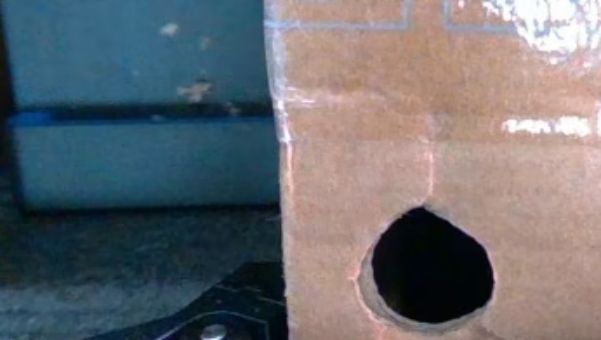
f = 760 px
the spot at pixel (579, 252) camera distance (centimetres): 10
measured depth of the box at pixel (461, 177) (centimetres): 10
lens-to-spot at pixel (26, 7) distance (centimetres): 35
